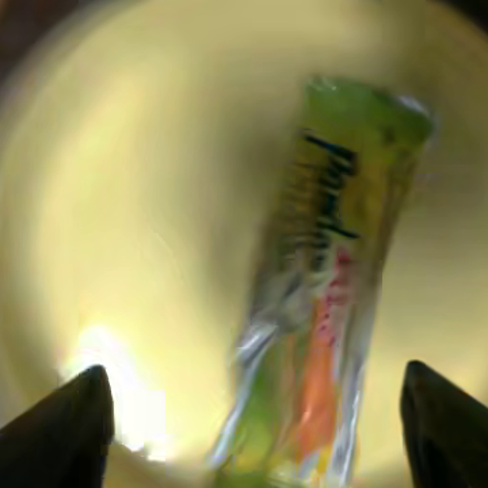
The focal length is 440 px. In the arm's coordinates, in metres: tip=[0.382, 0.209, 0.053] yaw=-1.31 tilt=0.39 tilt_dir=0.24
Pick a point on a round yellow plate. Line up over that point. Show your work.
Round yellow plate: at (90, 204)
Where the gripper would land: (247, 340)
Error right in the image ≈ -0.054 m
Error up in the image ≈ 0.045 m
Image right, in the arm's axes = (cos(yaw), sin(yaw)) = (cos(-1.31), sin(-1.31)) = (0.258, -0.966)
Image up, in the arm's axes = (-sin(yaw), cos(yaw)) = (0.966, 0.258)
Move = error right × image right + error up × image up = -0.054 × (0.258, -0.966) + 0.045 × (0.966, 0.258) = (0.030, 0.064) m
Target = tip + move = (0.382, 0.209) + (0.030, 0.064) = (0.412, 0.273) m
Length of the move = √(0.030² + 0.064²) = 0.071 m
Lined up already (within 0.02 m)? 0.071 ≥ 0.02, so no
